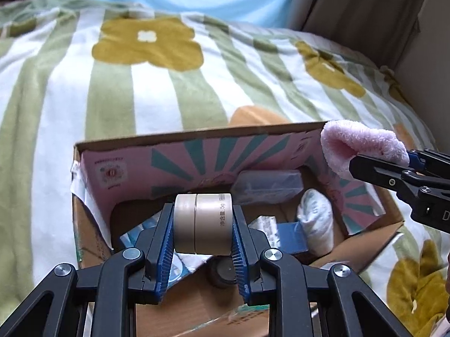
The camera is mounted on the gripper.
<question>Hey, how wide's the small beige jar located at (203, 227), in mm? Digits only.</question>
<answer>28</answer>
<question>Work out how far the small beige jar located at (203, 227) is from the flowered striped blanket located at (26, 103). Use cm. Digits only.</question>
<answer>30.7</answer>
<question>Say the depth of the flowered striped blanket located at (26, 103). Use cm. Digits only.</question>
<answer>25.1</answer>
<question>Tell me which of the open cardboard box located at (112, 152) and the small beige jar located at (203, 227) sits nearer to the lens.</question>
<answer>small beige jar</answer>
